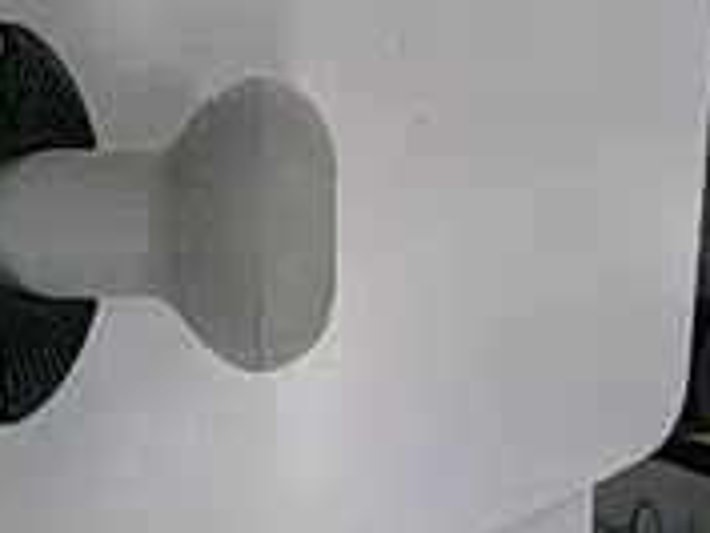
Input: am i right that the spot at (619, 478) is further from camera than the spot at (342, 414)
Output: yes
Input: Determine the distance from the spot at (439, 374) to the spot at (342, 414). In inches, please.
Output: 2.0 inches
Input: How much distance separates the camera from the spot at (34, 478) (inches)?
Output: 9.5 inches
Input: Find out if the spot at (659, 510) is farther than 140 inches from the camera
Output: no
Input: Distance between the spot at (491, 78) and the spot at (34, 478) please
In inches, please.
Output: 8.4 inches
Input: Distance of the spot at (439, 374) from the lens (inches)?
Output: 13.6 inches
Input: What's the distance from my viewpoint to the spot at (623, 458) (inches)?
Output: 17.7 inches
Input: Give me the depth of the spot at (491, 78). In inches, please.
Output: 13.2 inches
